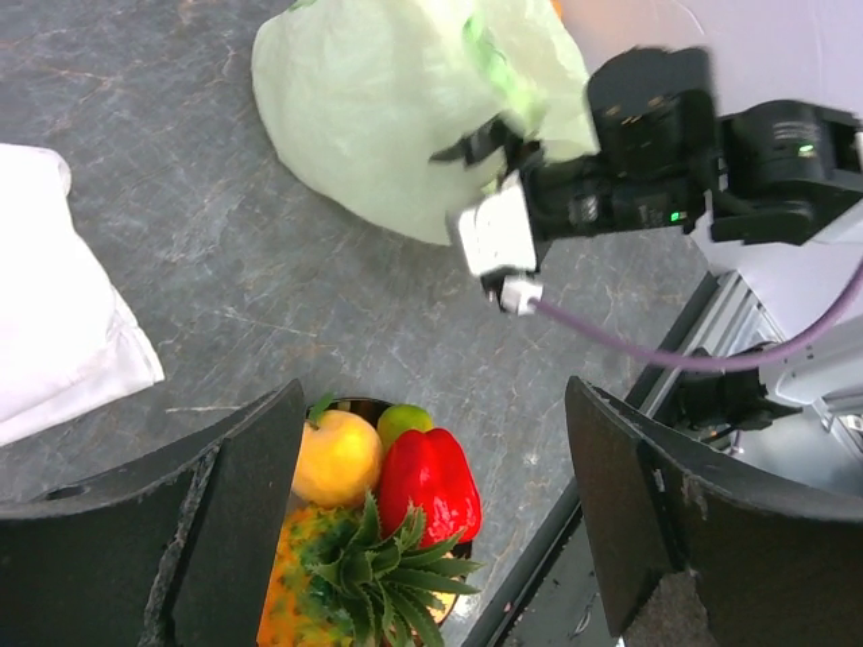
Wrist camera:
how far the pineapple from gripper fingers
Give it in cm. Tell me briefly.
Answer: My estimate: 22.6 centimetres.
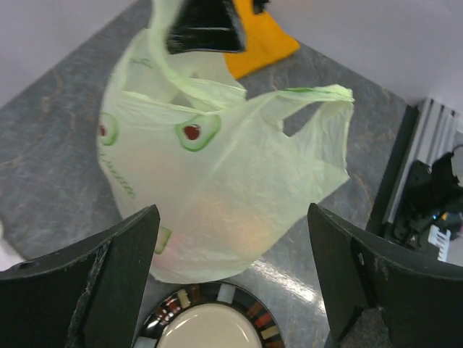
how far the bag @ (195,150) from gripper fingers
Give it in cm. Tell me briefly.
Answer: My estimate: 19.0 centimetres.
